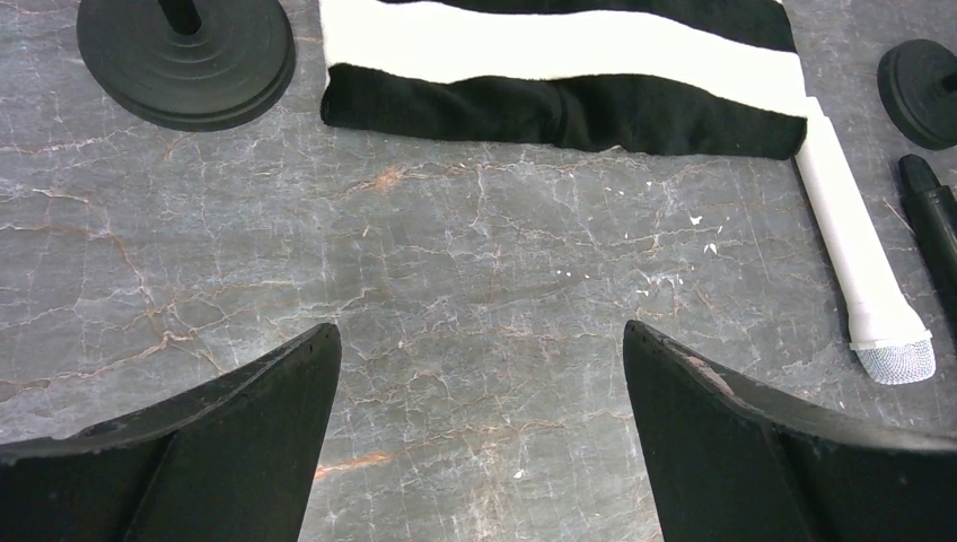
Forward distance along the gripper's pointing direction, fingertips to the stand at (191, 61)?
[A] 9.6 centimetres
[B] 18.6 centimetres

[B] 18.6 centimetres

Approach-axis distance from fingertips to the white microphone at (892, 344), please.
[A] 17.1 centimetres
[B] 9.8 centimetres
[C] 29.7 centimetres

[B] 9.8 centimetres

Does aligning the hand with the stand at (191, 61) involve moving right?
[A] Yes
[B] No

[B] No

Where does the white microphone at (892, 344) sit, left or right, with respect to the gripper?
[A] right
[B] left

[A] right

